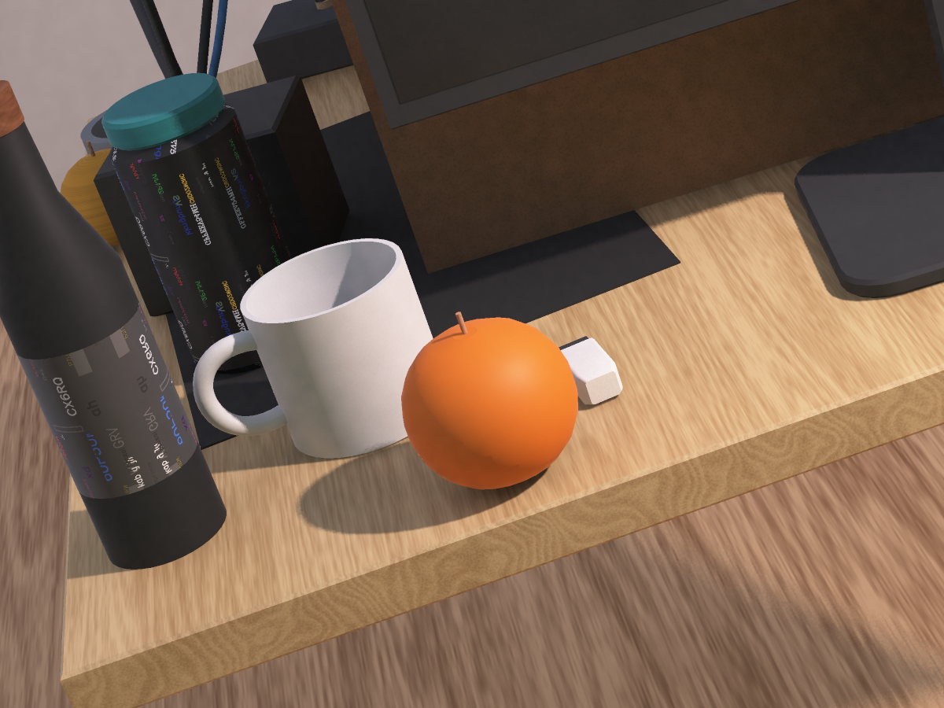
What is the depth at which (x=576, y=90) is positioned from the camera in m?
1.21

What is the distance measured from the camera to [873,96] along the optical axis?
1.22m

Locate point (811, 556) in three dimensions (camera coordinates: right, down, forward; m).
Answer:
(0.318, 0.190, 2.122)

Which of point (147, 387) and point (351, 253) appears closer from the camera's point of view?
point (147, 387)

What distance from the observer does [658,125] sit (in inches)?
48.22

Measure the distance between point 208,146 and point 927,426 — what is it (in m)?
0.40

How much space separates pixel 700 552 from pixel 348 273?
111.5 centimetres

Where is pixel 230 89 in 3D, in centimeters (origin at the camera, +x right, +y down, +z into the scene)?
(-17.9, -19.6, 167.5)

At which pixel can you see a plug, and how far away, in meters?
(591, 370), 1.056 meters

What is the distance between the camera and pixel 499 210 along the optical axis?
1242 mm

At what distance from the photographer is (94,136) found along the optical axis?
62.73 inches

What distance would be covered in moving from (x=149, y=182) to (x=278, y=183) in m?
0.12

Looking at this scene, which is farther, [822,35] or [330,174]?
[330,174]

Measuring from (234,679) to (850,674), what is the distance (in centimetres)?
63.9

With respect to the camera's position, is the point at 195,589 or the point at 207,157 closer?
the point at 195,589

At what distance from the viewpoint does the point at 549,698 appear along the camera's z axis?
2.05 metres

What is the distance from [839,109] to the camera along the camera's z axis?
1226 mm

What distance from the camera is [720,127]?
4.025 feet
